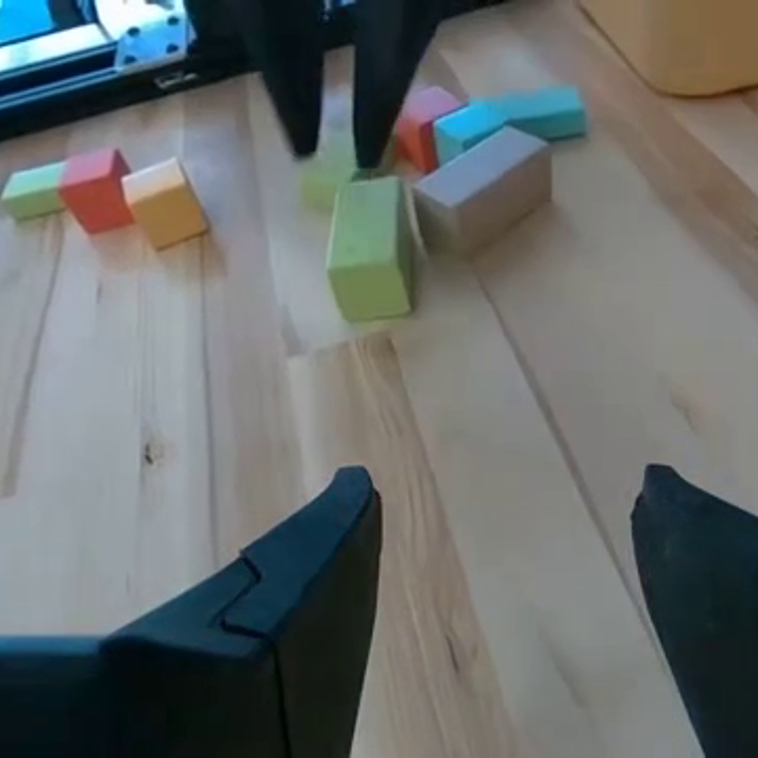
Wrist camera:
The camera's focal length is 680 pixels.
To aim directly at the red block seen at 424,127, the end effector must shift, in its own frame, up.
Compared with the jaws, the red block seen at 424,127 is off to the left.
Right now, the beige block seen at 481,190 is 22 cm from the gripper tips.
